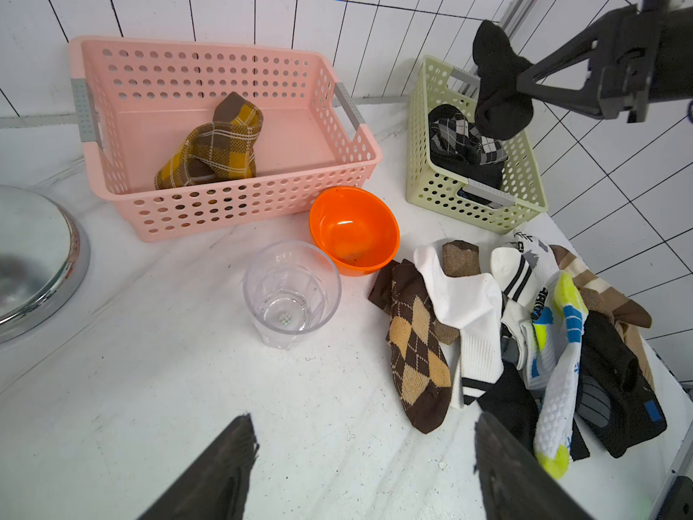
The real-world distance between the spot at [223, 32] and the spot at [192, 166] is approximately 20 centimetres.
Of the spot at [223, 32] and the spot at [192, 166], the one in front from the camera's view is the spot at [192, 166].
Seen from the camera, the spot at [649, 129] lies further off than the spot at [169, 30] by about 10 centimetres.
